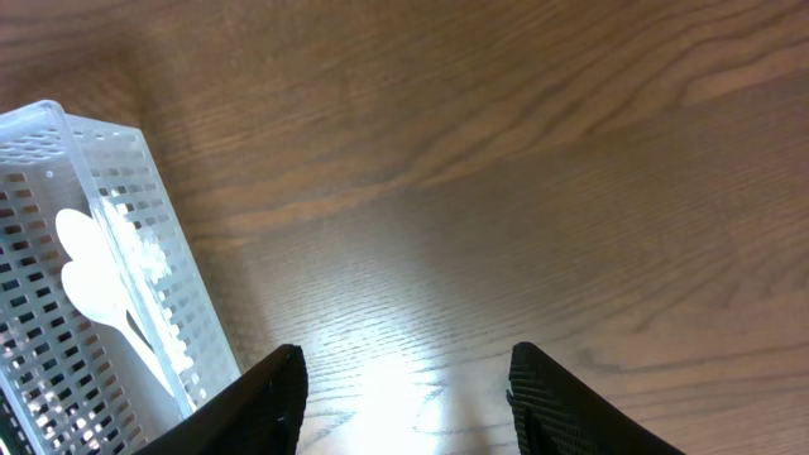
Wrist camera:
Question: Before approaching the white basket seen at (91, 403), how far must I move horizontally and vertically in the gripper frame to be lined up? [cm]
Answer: 26.0 cm to the left / 20.6 cm down

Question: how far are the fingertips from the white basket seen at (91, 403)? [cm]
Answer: 37.4 cm

